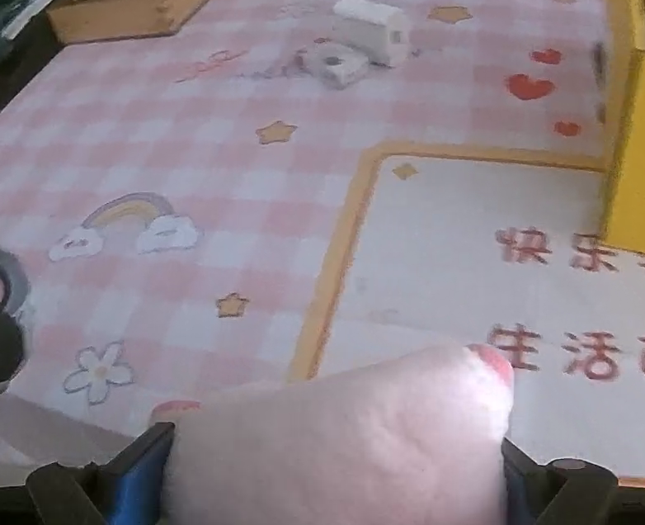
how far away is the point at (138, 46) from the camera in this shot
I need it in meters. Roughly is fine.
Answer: 0.54 meters
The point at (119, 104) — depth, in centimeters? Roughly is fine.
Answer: 48 centimeters
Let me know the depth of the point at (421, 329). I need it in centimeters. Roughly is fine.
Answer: 29 centimeters
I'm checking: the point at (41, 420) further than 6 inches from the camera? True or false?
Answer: true
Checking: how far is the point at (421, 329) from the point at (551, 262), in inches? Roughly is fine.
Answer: 3 inches
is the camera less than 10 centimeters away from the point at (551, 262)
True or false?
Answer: false
